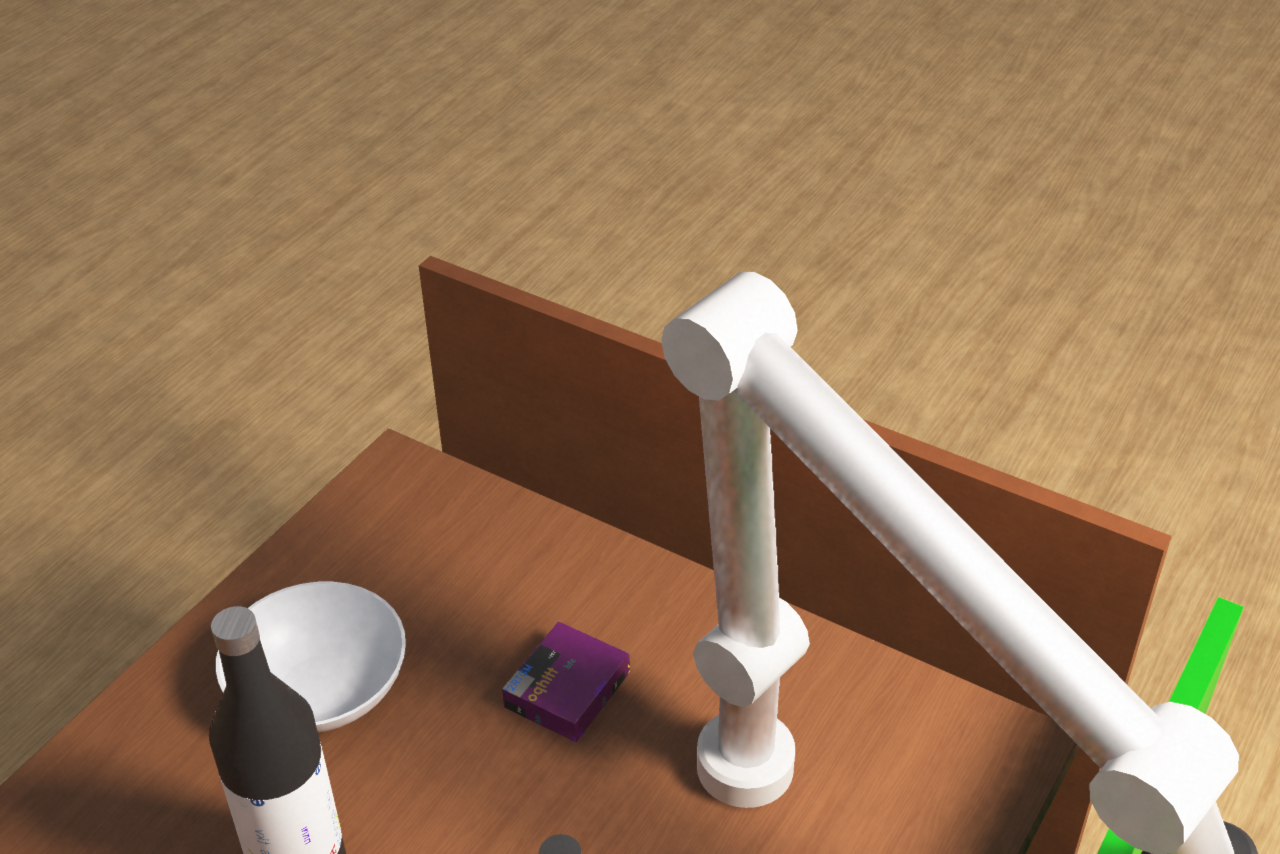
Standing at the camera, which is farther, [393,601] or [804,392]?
[393,601]

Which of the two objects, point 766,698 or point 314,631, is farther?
point 314,631

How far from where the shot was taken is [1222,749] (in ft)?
3.171

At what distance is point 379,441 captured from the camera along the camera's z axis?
1686 mm

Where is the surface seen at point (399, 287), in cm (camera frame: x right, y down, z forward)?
(-43.2, -25.1, 291.4)

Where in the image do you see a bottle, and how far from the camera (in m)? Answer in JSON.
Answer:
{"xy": [268, 751], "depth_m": 1.150}

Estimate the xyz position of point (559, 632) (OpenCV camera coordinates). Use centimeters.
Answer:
(-7.2, 18.4, 145.3)

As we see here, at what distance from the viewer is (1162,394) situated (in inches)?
105.19

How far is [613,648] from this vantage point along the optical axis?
1439 mm

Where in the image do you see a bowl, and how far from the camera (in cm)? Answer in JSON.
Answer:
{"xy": [330, 647], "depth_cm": 147.2}

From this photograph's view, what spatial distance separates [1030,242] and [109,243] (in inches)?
67.38

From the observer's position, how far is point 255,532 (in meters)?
2.460

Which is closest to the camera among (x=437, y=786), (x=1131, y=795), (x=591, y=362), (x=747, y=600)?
(x=1131, y=795)

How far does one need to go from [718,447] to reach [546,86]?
8.006ft

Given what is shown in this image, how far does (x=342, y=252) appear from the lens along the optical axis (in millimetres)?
2995

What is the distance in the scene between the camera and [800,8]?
3.675 meters

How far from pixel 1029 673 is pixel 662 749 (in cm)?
47.4

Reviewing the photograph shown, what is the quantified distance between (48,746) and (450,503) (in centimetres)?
43.6

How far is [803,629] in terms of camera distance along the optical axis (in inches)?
49.64
